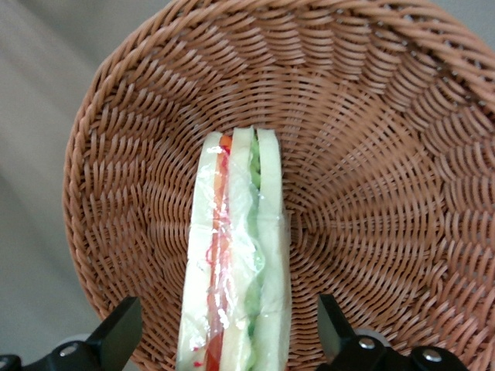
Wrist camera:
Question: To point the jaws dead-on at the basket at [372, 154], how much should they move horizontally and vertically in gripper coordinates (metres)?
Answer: 0.093 m right, 0.069 m up

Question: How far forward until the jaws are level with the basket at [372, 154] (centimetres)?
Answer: 4.4 cm

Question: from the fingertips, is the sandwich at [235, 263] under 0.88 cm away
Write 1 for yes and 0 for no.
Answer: 0

